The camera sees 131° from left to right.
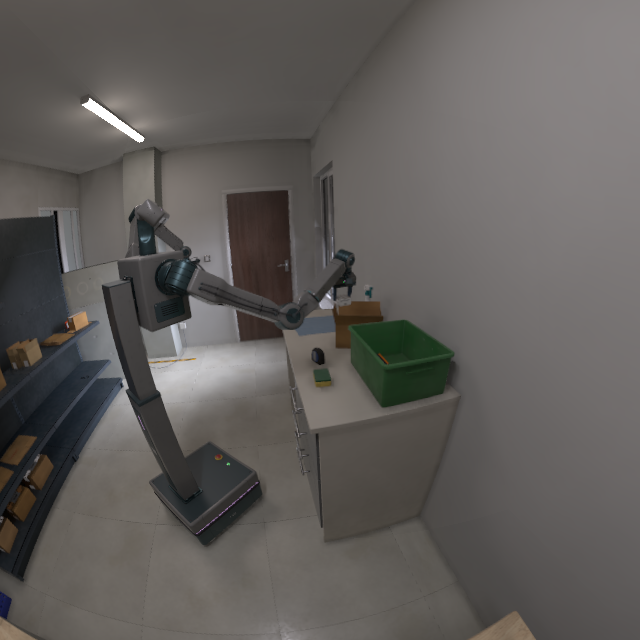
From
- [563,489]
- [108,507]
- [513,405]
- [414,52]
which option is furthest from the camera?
[108,507]

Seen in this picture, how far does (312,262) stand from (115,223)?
2.78m

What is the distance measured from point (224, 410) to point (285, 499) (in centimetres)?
111.8

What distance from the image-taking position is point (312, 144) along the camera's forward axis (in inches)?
119.04

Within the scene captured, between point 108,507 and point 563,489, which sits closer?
point 563,489

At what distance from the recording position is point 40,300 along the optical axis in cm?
169.8

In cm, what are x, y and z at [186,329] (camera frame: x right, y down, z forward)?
(-184.0, 13.1, 355.2)

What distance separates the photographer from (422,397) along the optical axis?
97.1cm

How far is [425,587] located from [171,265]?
179.4 cm

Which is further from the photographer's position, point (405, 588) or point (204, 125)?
point (204, 125)

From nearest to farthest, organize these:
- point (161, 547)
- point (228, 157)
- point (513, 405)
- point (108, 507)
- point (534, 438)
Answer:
point (534, 438) < point (513, 405) < point (161, 547) < point (108, 507) < point (228, 157)

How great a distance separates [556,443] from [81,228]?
4812mm

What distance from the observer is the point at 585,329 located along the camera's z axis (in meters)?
0.45

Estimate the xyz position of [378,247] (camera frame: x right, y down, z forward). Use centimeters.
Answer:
(35.5, -44.0, 163.2)

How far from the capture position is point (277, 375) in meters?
2.92

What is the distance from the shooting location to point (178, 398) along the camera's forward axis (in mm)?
2463

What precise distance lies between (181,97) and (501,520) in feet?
10.37

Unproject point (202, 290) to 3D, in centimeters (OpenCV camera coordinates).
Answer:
(-38.1, -9.6, 84.9)

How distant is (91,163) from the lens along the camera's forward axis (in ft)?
7.50

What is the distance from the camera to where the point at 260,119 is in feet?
7.56

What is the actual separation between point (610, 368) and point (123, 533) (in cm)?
227.0

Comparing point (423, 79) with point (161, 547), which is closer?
point (423, 79)

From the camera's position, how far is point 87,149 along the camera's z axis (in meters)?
1.85
